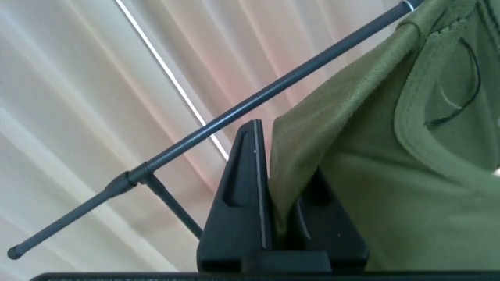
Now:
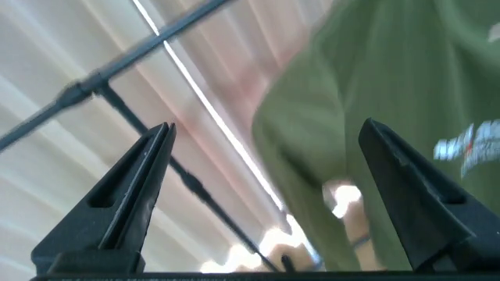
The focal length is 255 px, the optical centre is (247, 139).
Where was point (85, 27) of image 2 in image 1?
[129, 104]
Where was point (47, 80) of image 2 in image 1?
[90, 149]
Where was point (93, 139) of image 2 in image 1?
[124, 202]
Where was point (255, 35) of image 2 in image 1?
[283, 107]
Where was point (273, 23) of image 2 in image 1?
[300, 96]
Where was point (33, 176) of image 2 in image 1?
[64, 235]
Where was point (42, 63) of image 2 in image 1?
[88, 135]
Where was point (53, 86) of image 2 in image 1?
[94, 154]
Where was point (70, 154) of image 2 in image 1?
[102, 215]
